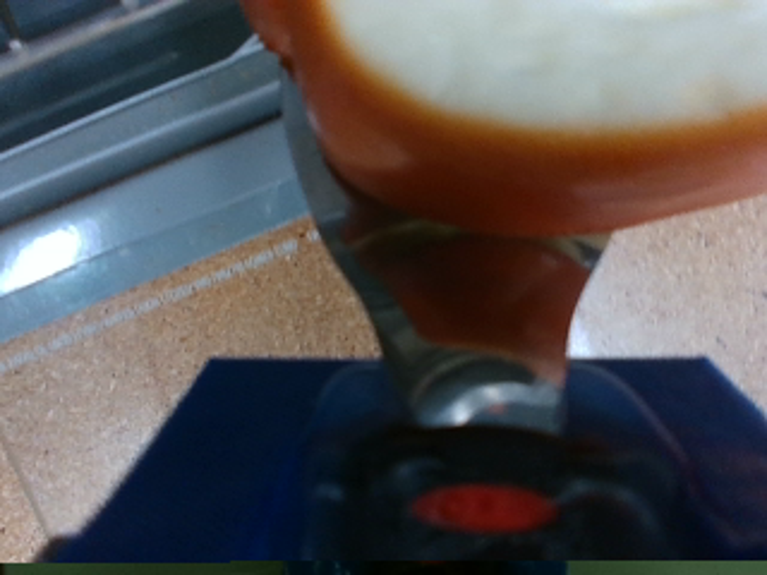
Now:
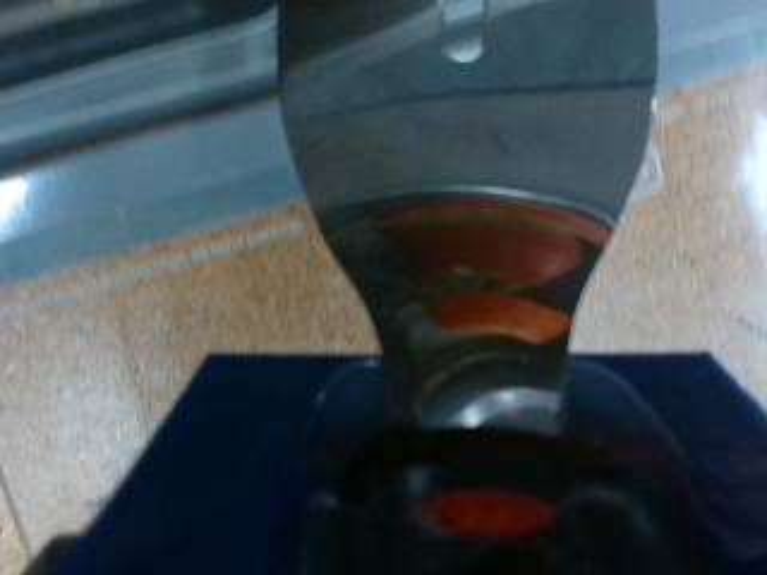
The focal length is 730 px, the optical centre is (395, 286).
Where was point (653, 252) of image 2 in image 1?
[667, 238]
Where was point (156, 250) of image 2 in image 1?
[177, 288]
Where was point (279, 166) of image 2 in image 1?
[266, 190]
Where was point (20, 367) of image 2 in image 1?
[60, 413]
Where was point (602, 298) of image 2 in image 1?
[620, 289]
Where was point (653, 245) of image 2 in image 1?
[666, 231]
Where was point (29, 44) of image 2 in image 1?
[18, 103]
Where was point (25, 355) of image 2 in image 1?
[63, 402]
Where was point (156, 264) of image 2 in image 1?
[178, 302]
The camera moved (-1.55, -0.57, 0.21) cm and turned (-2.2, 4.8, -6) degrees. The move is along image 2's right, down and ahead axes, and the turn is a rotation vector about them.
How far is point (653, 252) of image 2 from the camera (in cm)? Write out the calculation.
In image 1: (667, 238)
Lens distortion: small
Without the rotation = (667, 238) rotated by (2.2, -4.8, 6) degrees = (605, 236)
Disparity in x = 605 - 653 = -48 px
Pixels from centre = 605 - 395 = 210 px
Depth = (focal length * move right - pixels from centre * move ahead) / disparity = (730 * (-1.55) - 210 * 0.21) / (-48) = (-1131.5 - 44.1) / (-48) = -1175.6 / (-48) = 24.5 cm
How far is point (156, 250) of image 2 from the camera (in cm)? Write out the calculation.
In image 1: (177, 288)
Lens distortion: small
Without the rotation = (177, 288) rotated by (2.2, -4.8, 6) degrees = (111, 233)
Disparity in x = 111 - 156 = -45 px
Pixels from centre = 111 - 395 = -284 px
Depth = (focal length * move right - pixels from centre * move ahead) / disparity = (730 * (-1.55) - (-284) * 0.21) / (-45) = (-1131.5 - (-59.64)) / (-45) = -1071.86 / (-45) = 23.8 cm
